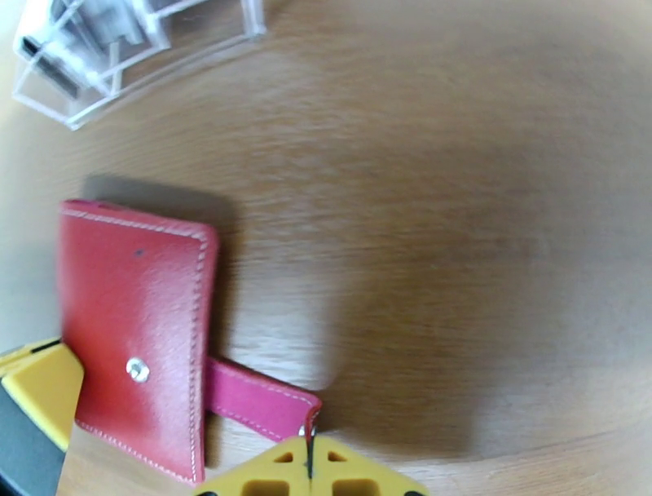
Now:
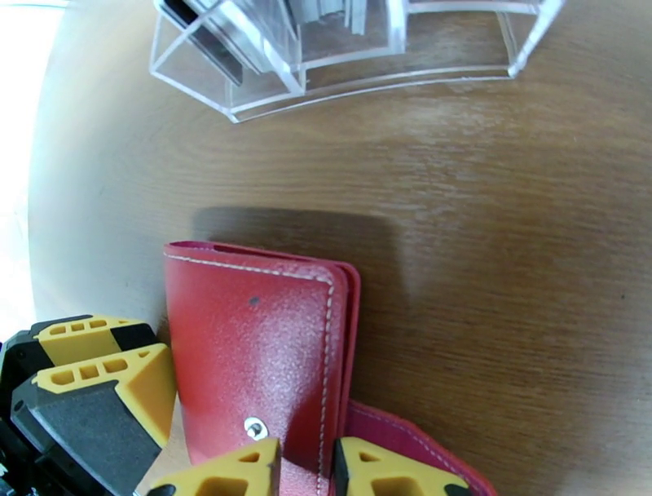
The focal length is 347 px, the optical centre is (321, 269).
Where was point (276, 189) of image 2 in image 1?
[100, 172]
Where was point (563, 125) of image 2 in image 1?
[293, 61]
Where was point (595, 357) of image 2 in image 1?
[361, 237]
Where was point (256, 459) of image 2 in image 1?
on the gripper
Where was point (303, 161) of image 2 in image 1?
[115, 145]
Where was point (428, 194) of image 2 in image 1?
[192, 143]
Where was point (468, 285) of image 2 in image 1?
[228, 203]
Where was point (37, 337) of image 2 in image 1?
out of view
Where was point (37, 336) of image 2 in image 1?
out of view
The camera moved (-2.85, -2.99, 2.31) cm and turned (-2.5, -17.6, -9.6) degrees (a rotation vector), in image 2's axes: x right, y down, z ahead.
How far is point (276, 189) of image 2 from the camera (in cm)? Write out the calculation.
In image 1: (100, 172)
Lens distortion: too large to triangulate
Estimated depth ~ 10.5 cm
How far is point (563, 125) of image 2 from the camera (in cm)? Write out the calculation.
In image 1: (293, 61)
Lens distortion: too large to triangulate
Estimated depth ~ 5.9 cm
